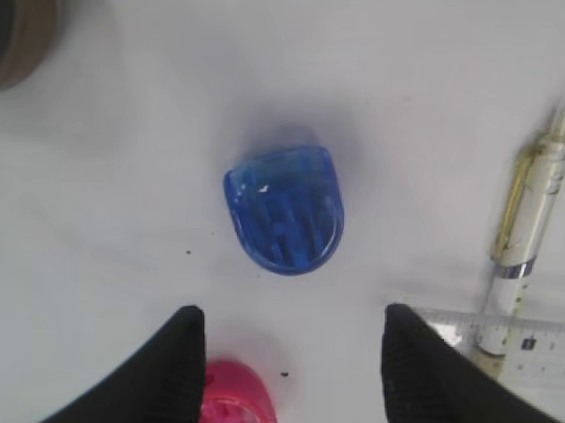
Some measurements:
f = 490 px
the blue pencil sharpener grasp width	34 mm
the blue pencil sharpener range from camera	154 mm
